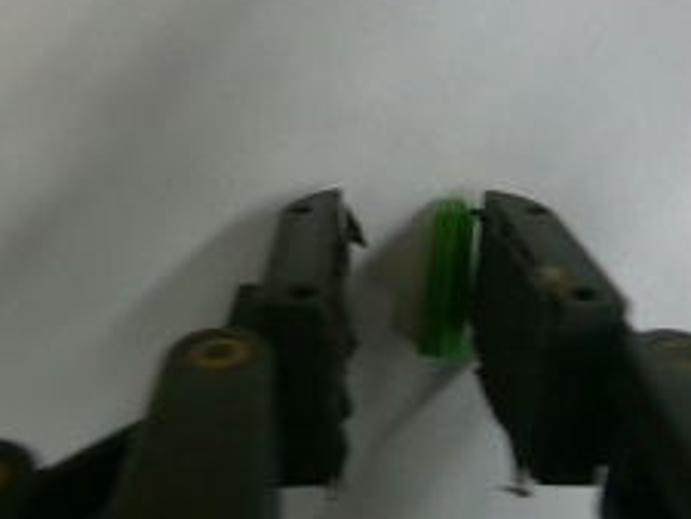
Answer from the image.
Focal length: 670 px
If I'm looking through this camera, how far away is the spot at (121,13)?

That's 108 mm.

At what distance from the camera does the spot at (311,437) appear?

Its depth is about 77 mm.

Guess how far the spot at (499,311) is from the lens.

85 mm, roughly.

